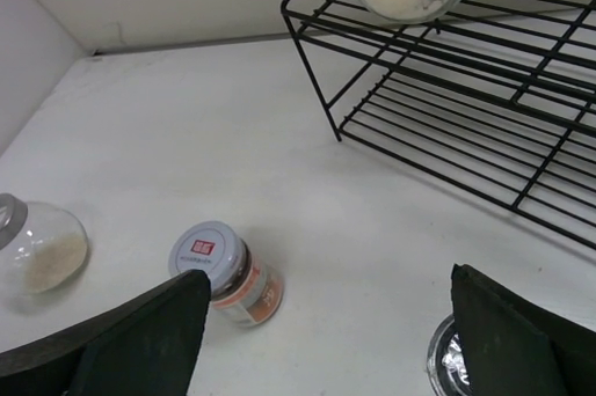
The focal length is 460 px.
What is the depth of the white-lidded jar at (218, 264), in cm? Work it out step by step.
Real size ~ 10.7 cm
Opposite edges: (182, 236), (276, 309)
Size in the image = sqrt((276 - 182)**2 + (309 - 236)**2) = 119 px
Depth = focal length * real size / size in the image = 460 * 10.7 / 119 = 41.4 cm
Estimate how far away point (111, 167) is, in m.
0.624
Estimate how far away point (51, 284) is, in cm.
50.6
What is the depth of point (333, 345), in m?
0.392
